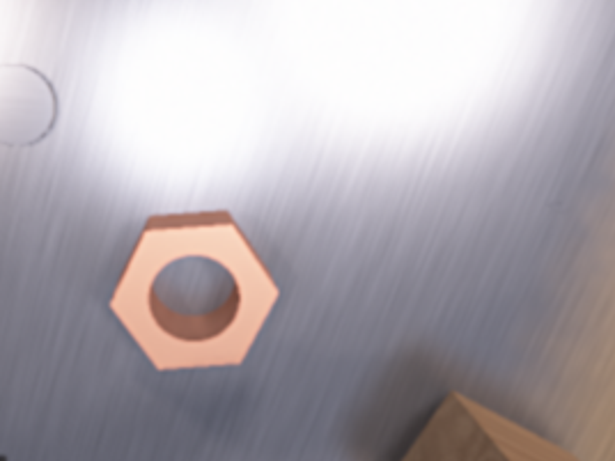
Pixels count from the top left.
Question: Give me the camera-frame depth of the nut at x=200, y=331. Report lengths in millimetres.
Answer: 162 mm

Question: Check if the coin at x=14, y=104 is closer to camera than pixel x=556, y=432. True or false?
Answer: True

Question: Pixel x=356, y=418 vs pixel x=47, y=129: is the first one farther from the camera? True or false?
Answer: True

